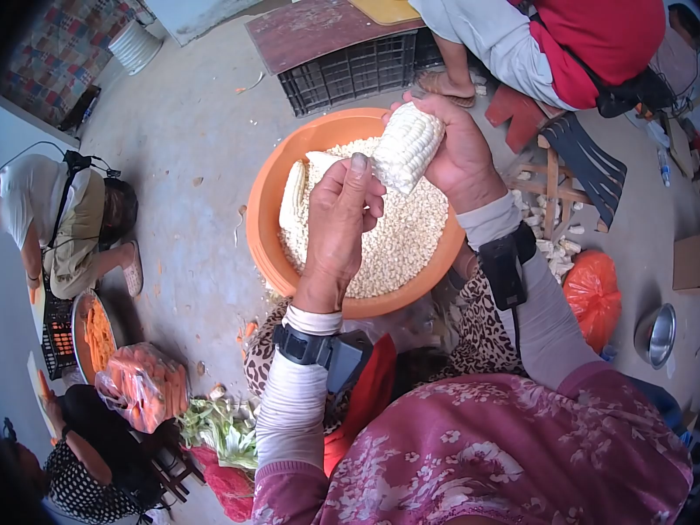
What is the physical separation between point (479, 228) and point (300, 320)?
0.195m

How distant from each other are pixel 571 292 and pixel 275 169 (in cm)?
93.6

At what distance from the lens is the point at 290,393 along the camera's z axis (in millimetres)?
256

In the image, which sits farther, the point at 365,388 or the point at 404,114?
the point at 365,388

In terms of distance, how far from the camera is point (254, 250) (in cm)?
57.3

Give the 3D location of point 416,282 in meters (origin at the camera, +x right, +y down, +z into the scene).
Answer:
(0.153, 0.046, 0.610)

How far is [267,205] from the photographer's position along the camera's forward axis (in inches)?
24.21

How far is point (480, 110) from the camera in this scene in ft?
2.503

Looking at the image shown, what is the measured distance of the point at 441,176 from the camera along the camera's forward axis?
241 mm

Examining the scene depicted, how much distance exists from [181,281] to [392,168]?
0.891m

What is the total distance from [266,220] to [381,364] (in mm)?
406

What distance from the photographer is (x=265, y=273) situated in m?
0.559

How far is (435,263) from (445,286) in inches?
6.81

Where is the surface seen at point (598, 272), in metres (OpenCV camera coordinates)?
(0.778, 0.039, 0.575)

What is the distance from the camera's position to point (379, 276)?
648 mm

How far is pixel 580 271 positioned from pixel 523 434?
738 mm

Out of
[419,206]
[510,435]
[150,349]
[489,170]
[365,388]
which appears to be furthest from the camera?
[150,349]

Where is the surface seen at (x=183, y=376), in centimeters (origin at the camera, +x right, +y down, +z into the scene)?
(-60.5, 40.7, 76.6)

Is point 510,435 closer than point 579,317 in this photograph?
Yes

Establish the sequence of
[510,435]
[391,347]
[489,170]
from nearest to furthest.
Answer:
[510,435] < [489,170] < [391,347]

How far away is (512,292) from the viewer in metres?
0.212

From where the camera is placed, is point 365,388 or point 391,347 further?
point 391,347

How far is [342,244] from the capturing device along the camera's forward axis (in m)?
0.228
